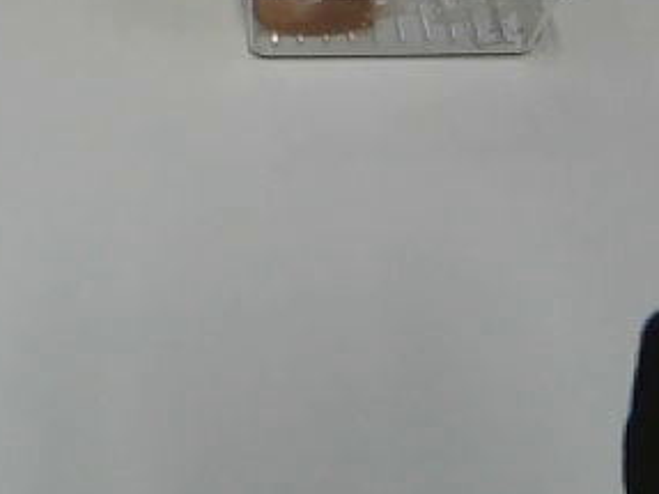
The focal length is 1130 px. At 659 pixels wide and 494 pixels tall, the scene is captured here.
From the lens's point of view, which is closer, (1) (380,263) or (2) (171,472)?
(2) (171,472)

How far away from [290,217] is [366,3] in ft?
0.314

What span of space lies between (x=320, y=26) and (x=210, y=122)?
6.3 centimetres

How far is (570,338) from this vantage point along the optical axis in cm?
41.3

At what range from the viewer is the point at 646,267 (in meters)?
0.434

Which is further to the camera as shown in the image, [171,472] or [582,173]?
[582,173]

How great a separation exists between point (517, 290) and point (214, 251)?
0.108m

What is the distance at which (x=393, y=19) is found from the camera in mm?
462

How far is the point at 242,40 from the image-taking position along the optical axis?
47.2 centimetres

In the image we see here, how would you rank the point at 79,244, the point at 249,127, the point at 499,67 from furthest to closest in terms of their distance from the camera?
the point at 499,67 > the point at 249,127 > the point at 79,244

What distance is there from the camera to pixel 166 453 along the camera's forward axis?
36.9 centimetres

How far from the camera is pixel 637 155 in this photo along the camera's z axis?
0.464 meters

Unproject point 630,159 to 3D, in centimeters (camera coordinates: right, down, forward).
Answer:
(11.6, -3.5, 46.2)

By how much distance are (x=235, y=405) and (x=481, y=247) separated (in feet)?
0.367

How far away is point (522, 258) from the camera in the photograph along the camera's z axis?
42.9 centimetres

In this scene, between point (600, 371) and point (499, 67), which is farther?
point (499, 67)

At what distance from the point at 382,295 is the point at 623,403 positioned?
0.085 metres

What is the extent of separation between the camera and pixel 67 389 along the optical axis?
0.375 meters

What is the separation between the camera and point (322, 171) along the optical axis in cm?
44.0

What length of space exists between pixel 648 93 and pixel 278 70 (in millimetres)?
151

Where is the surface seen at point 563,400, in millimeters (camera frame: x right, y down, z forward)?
(76, 49, 399)

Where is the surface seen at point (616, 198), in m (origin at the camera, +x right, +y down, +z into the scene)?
(0.108, -0.019, 0.450)

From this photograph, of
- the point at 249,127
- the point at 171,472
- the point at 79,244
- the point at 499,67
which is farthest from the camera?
the point at 499,67
